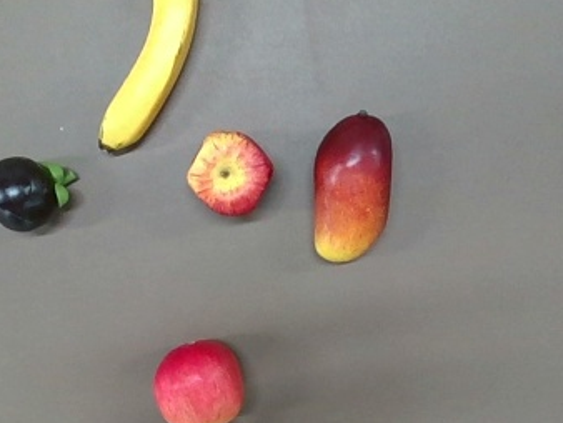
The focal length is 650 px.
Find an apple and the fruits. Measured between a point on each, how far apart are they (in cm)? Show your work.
Apple: at (232, 174), depth ≈ 50.4 cm
Fruits: at (200, 387), depth ≈ 53.2 cm
Gap across the image ≈ 17.4 cm
Depth gap = 53.2 − 50.4 = 2.8 cm
Straight-line distance = √(gap across the image² + depth gap²) = √(17.4² + 2.8²) = 17.6 cm
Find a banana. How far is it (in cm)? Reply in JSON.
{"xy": [154, 32], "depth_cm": 50.8}
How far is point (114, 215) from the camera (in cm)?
57.1
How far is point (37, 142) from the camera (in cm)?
56.1
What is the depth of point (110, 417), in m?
0.605
